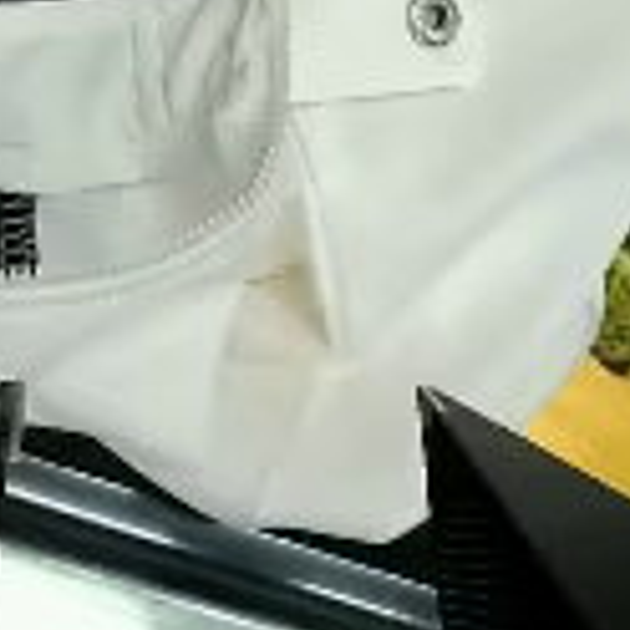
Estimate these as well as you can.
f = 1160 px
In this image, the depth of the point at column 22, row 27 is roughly 275 mm.
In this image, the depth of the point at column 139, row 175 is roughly 282 mm.
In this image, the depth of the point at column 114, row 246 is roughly 276 mm.
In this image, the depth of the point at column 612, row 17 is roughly 295 mm.
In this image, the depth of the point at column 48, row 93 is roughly 276 mm.
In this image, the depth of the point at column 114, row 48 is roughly 281 mm.
